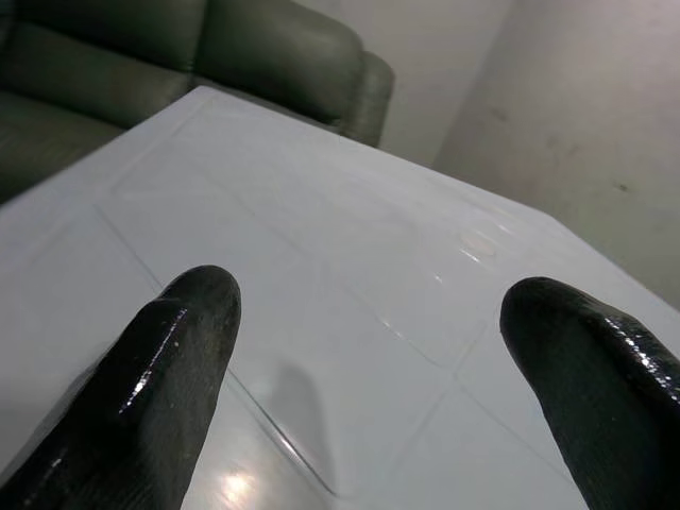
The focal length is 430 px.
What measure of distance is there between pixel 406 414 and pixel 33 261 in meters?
0.187

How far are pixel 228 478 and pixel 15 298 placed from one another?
11.5 cm

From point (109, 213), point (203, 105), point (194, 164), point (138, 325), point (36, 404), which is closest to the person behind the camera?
point (138, 325)

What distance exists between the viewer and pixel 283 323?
0.749 feet

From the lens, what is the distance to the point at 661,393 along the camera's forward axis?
0.199 ft

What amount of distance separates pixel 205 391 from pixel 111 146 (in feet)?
1.100

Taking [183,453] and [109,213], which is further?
[109,213]

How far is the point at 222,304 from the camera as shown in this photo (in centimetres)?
8.9

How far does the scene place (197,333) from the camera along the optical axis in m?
0.075

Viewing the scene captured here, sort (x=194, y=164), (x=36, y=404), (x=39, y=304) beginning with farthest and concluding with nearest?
1. (x=194, y=164)
2. (x=39, y=304)
3. (x=36, y=404)

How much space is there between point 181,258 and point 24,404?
118 millimetres

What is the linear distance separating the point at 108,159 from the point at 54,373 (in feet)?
0.728

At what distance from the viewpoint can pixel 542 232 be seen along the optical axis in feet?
2.417

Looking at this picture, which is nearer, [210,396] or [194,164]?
[210,396]

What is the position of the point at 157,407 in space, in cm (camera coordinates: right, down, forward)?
(-2.7, 2.2, 6.1)

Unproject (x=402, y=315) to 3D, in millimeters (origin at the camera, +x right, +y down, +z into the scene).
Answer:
(39, 41, 288)

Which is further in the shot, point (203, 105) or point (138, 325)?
point (203, 105)

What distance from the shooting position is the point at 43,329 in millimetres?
165

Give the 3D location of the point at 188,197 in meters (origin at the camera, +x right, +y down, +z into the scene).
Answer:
(-0.116, -0.042, 0.321)

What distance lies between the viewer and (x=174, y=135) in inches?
17.30

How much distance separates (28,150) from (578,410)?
1.093 metres

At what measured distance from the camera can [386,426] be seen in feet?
0.627

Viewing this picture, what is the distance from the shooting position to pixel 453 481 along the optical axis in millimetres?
178
